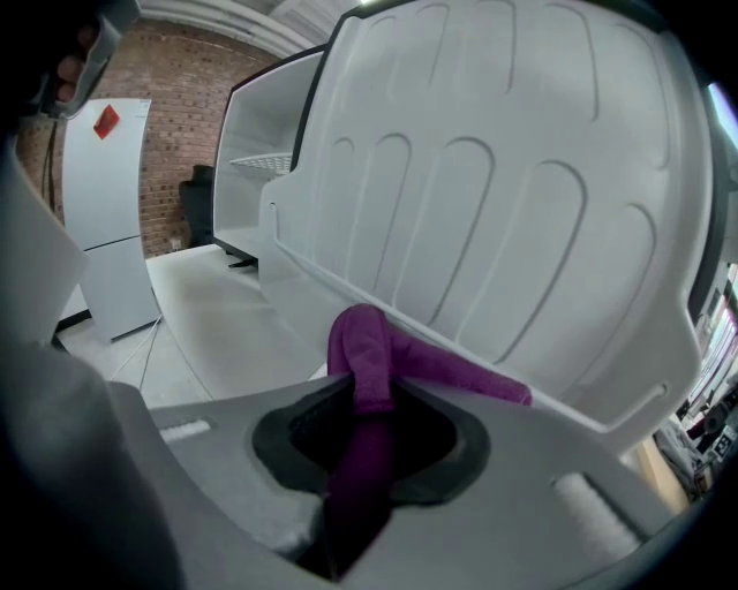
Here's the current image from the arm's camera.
Let me know the depth of point (218, 310).
a: 23.5 centimeters
b: 35.5 centimeters
Answer: a
Between point (238, 271) and point (364, 146), which is nearer the lens?
a: point (238, 271)
b: point (364, 146)
Answer: b
distance from camera to point (270, 333)?
a: 8.2 centimeters
b: 13.7 centimeters
c: 4.9 centimeters
d: 23.0 centimeters
Answer: d
